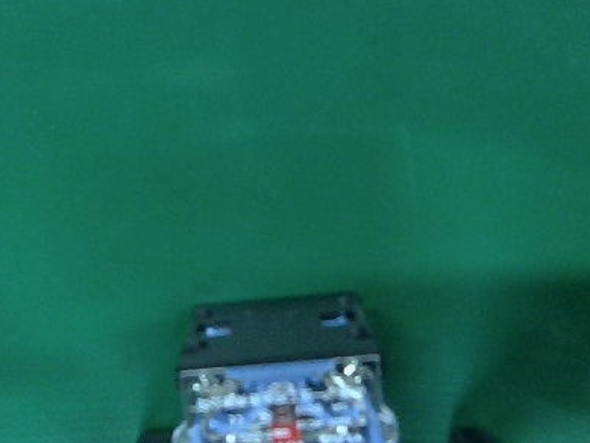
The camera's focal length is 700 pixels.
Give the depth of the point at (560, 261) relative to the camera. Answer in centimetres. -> The point at (560, 261) sits about 15.1 centimetres away.
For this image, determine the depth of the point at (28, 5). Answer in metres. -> It's roughly 0.130 metres from the lens.
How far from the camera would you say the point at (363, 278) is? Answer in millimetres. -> 150 millimetres, roughly.
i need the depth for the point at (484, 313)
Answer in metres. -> The camera is 0.154 metres from the point at (484, 313).
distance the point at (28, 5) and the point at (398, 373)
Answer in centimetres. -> It comes to 10.8 centimetres.
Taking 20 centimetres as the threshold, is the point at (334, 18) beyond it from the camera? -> No
